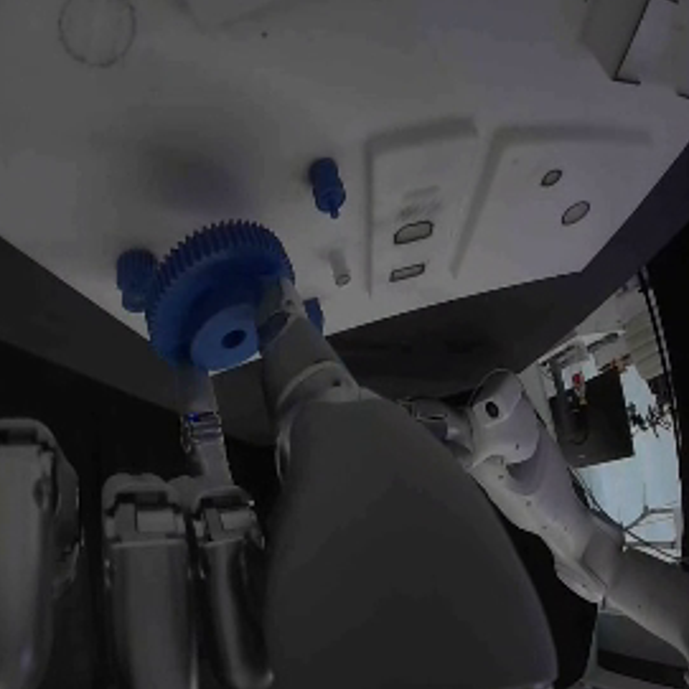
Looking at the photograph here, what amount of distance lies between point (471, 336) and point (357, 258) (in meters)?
0.26

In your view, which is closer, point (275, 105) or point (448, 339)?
point (275, 105)

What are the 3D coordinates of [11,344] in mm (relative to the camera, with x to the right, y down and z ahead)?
(-222, -14, 161)

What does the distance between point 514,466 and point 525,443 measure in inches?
1.52

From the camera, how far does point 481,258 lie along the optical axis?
25.2 centimetres

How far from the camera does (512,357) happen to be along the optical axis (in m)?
0.56

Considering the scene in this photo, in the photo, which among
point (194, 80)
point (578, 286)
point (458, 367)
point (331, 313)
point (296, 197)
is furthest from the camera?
point (458, 367)

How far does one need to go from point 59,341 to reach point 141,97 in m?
0.17

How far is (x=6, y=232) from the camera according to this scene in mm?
103

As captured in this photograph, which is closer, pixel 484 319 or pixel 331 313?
pixel 331 313

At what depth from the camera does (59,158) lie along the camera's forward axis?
3.77 inches

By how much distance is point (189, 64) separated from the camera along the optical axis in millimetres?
96

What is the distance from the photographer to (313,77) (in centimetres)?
11.6

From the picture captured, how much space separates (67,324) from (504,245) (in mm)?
306

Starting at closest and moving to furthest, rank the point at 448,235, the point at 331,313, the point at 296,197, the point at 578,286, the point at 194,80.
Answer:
the point at 194,80 < the point at 296,197 < the point at 448,235 < the point at 331,313 < the point at 578,286

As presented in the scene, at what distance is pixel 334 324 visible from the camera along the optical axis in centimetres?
29.8

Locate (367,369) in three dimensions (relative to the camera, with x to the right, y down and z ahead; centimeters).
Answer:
(2.9, 2.5, 43.6)

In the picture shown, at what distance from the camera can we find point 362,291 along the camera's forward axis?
0.859 feet

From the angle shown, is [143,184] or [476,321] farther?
[476,321]

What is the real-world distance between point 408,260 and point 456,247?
0.127 feet

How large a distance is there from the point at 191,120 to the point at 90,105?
0.04 metres

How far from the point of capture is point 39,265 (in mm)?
133

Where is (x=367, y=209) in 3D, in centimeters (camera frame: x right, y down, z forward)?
(1.3, -5.8, 18.4)
